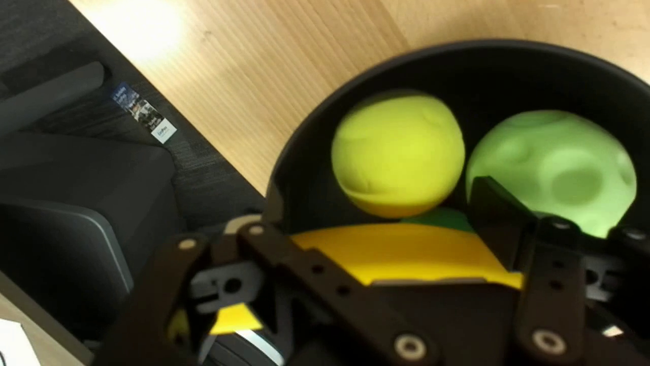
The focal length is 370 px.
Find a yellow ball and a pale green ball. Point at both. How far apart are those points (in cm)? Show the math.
Yellow ball: at (398, 153), depth ≈ 15.5 cm
Pale green ball: at (558, 137), depth ≈ 15.0 cm
Offset in the image plane ≈ 6.3 cm
Depth offset = 15.5 − 15.0 = 0.5 cm
Distance = √(offset in the image plane² + depth offset²) = √(6.3² + 0.5²) = 6.3 cm
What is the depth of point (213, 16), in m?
0.19
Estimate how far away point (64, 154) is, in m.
1.05
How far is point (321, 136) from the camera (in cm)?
18.8
